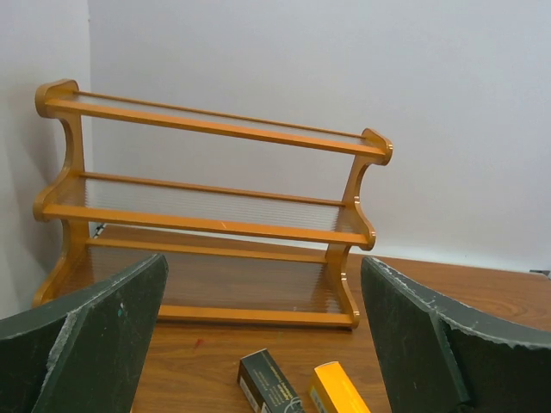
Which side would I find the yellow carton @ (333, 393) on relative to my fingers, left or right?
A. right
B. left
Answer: A
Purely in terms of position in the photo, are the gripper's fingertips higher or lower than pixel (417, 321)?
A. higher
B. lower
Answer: A
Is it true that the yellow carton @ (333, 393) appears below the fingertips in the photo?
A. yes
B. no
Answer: A
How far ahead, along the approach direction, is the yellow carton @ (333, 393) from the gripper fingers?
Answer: 22 millimetres
